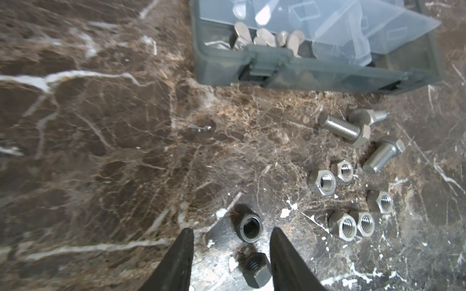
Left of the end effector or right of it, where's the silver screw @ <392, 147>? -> right
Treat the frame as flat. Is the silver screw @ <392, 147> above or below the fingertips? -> above
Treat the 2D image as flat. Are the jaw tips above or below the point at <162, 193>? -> below
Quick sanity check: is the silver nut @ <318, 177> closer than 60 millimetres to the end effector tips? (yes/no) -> no
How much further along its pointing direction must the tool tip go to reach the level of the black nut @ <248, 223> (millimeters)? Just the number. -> 35
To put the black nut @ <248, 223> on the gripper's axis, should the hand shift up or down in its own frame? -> down
